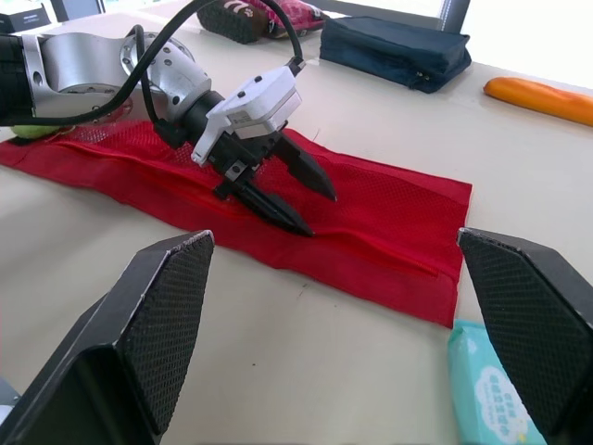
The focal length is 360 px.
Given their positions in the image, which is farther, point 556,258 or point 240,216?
point 240,216

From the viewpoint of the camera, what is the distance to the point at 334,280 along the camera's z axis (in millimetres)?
276

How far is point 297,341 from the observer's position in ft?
0.79

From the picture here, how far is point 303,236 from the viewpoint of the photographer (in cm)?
30.4

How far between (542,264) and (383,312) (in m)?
0.20

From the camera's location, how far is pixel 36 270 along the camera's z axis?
0.916 feet

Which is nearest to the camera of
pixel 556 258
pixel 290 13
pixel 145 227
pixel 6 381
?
pixel 556 258

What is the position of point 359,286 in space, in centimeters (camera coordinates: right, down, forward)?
(4.7, 4.8, 27.2)

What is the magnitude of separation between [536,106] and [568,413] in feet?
1.91

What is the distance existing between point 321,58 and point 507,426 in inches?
23.57

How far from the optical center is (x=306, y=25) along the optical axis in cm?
67.0

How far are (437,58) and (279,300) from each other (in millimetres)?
452

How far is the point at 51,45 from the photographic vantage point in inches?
10.13

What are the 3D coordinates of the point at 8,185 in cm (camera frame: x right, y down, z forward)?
(-28.5, -3.7, 35.1)

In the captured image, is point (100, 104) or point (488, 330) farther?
point (100, 104)

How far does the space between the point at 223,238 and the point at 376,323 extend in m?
0.14

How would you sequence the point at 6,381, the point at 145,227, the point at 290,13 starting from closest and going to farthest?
the point at 6,381, the point at 145,227, the point at 290,13

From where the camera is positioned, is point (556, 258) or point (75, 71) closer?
point (556, 258)

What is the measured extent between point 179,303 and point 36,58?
0.27m

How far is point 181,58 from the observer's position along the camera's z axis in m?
0.28

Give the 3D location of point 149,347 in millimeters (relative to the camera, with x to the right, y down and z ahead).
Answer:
(-26, 22, 63)

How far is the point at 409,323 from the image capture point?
256 millimetres

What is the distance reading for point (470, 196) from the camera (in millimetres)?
362
